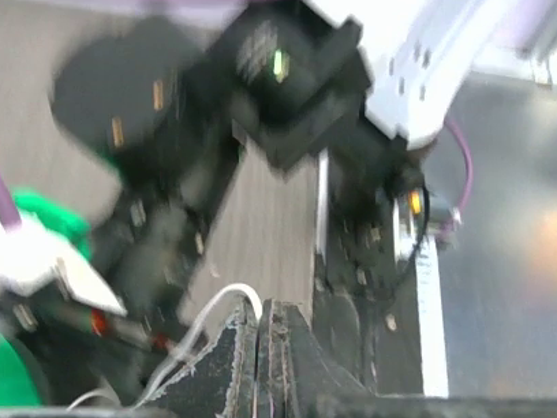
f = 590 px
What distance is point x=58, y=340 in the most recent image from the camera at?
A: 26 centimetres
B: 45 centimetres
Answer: A
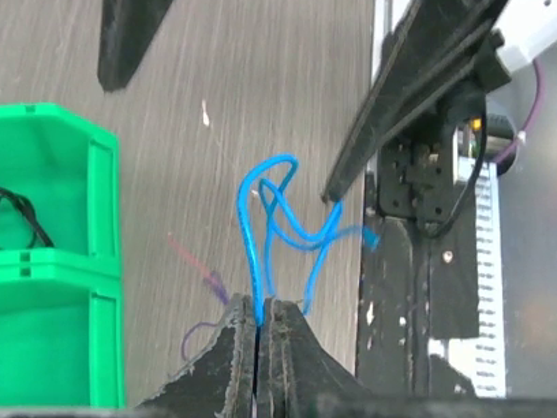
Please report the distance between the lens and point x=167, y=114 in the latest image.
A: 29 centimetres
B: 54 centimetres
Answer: B
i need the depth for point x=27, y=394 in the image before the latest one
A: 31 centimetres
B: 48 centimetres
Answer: B
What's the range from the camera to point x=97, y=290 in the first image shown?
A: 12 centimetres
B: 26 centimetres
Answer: B
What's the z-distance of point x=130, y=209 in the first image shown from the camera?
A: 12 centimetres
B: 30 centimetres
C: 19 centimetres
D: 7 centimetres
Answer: B
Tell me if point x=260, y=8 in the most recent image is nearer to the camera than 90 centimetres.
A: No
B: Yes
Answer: B
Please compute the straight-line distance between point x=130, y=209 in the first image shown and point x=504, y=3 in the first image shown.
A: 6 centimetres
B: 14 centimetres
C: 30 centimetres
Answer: C
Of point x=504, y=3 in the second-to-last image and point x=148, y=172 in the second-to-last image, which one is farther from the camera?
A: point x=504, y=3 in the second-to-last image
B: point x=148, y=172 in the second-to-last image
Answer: A
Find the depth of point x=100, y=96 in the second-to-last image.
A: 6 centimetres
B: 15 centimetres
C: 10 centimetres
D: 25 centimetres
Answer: D
